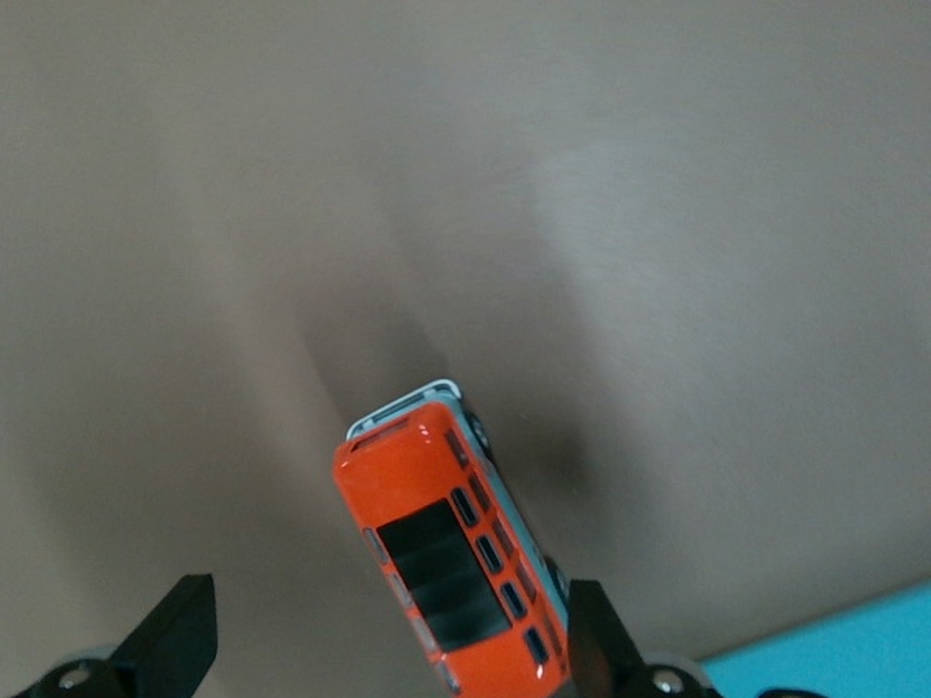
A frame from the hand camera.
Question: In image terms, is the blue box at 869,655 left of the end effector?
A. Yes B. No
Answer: B.

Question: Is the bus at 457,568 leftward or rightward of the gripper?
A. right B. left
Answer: A.

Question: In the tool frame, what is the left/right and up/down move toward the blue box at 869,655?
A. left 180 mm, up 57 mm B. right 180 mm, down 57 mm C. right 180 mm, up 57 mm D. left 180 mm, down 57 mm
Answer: B.

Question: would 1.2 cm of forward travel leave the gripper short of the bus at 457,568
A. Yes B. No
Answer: A.

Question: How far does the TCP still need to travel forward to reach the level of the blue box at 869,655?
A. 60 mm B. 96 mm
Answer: A.

